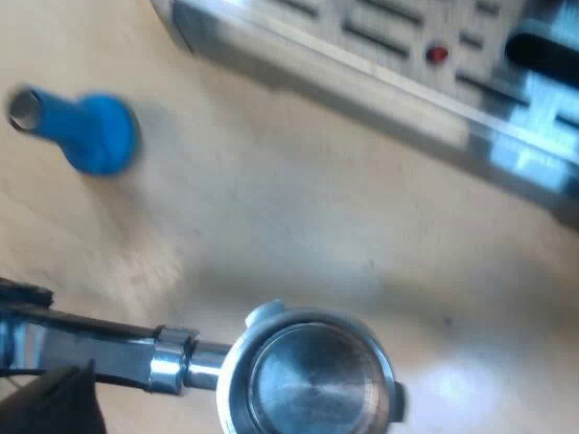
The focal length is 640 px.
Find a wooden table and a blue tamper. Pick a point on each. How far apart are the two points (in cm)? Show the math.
Wooden table: pixel (314, 212), depth ~ 36.1 cm
Blue tamper: pixel (89, 129), depth ~ 36.9 cm
Gap in the image plane ~ 13.8 cm
Depth gap = 36.9 - 36.1 = 0.8 cm
Distance = sqrt(gap in the image plane**2 + depth gap**2) = sqrt(13.8**2 + 0.8**2) = 13.8 cm
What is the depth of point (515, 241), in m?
0.332
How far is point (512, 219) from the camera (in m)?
0.332
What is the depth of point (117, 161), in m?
0.385
